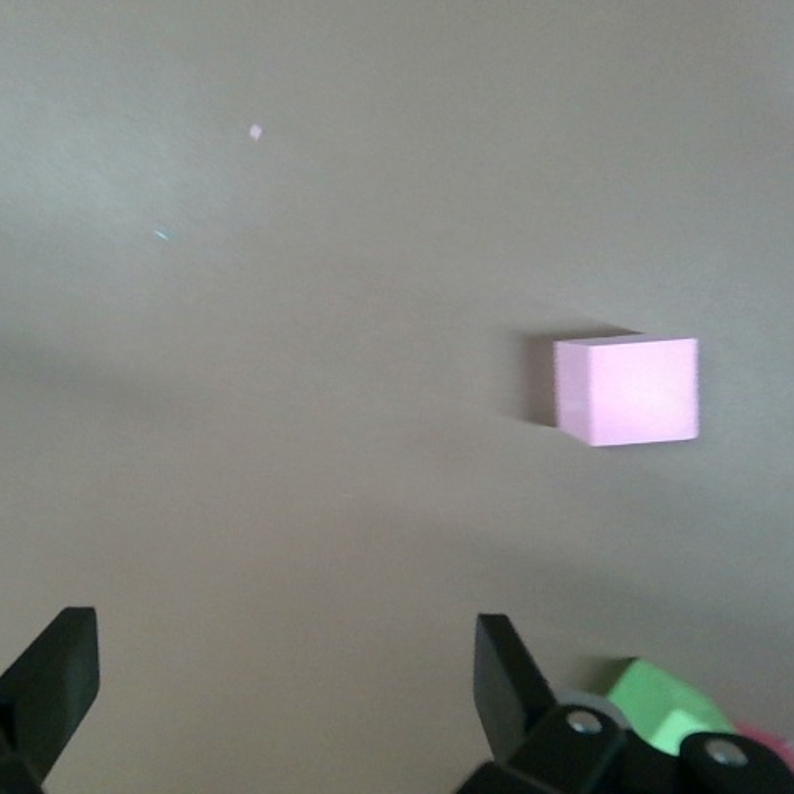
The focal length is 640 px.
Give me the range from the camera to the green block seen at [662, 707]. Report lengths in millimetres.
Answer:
The depth is 415 mm.
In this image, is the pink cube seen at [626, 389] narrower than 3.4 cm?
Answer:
No.
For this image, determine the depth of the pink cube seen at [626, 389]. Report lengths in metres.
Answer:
0.372 m or so.
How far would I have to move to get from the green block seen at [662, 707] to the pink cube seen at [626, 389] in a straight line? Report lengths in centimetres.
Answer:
Approximately 21.6 cm.
